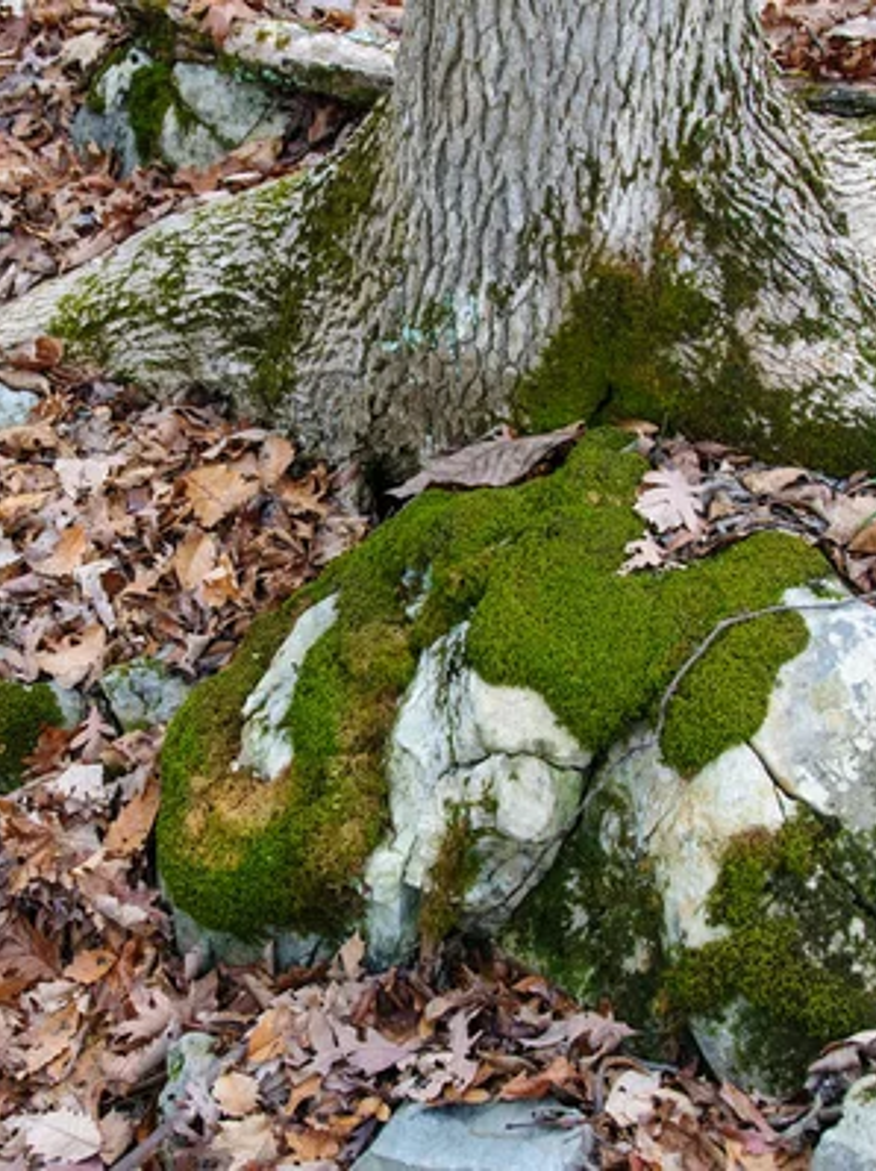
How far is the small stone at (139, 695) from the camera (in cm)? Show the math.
Endpoints: (99, 688), (191, 688)
Physical size ≈ 32.0 cm
Apparent size = 191 − 99 = 92 px
Focal length ≈ 1310 px
Depth = focal length × physical size ÷ apparent size = 1310 × 32.0 ÷ 92 = 455.7 cm
